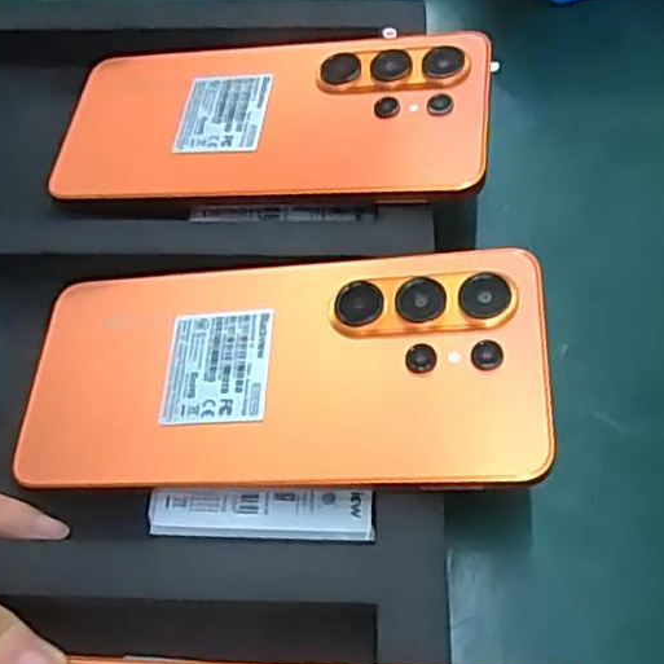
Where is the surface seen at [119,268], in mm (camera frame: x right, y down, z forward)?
(-76, -23, 282)

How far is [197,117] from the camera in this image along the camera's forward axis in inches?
12.17

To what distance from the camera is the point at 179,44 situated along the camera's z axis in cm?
33.2

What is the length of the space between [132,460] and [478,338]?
11.3cm

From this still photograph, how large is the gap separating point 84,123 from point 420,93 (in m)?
0.138

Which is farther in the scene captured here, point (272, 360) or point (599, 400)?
point (599, 400)

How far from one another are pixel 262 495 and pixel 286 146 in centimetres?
12.9

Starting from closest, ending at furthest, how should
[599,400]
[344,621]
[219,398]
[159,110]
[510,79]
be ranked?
[344,621], [219,398], [599,400], [159,110], [510,79]

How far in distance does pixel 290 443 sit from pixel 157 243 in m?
0.094

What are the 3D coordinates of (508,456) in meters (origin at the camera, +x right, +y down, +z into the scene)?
(0.049, 0.035, 0.217)

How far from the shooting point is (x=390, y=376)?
0.239 meters

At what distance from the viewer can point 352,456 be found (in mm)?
227

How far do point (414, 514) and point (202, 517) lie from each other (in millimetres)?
70

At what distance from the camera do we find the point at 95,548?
0.756 ft

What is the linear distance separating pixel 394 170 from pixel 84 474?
0.472 ft

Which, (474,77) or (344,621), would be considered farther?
(474,77)

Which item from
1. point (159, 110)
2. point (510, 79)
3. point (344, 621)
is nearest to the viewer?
point (344, 621)

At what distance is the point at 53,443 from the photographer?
254 millimetres

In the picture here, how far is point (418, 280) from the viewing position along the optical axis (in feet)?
0.818

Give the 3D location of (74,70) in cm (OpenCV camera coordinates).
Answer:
(-11.5, -11.7, 34.8)

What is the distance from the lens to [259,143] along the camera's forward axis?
0.976ft

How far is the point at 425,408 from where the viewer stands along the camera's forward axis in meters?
0.231

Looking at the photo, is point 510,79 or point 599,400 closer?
point 599,400
